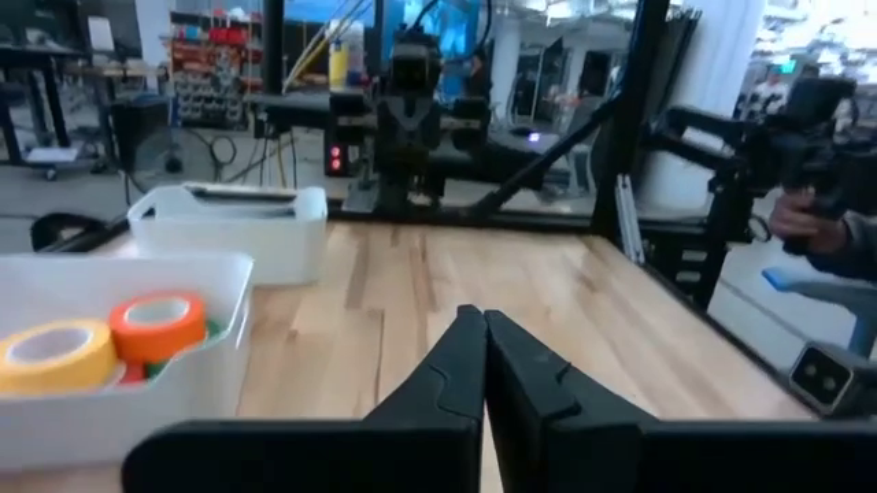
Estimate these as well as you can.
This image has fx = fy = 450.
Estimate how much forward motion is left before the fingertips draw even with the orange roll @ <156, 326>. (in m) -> 0.175
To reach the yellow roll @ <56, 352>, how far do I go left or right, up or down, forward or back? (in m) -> left by 0.257 / down by 0.102 / forward by 0.144
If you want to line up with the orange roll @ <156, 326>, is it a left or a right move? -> left
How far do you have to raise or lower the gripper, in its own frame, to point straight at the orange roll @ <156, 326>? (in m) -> down by 0.101
